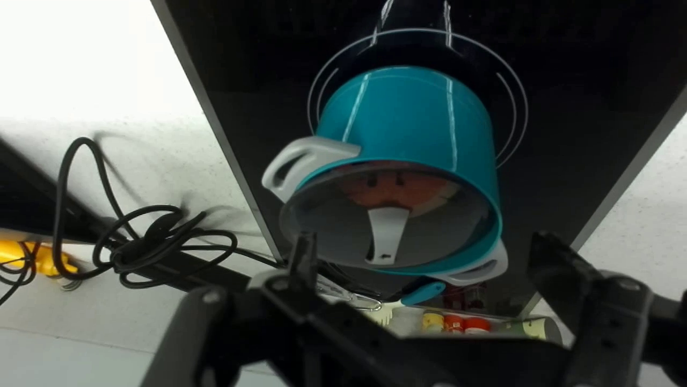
need distance point [39, 254] to the grey strap handle at [387, 237]
Use inches. Return JSON.
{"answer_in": 23.5}
what is distance of the grey strap handle at [387, 237] to the camera
Use inches. Return JSON.
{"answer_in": 7.8}
If you measured from the camera, would point [553, 185] or point [22, 276] be closer? Return JSON.
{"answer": "point [553, 185]"}
How far does point [431, 245] lie from the point of view of this shot, in inches? Return JSON.
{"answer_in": 8.6}
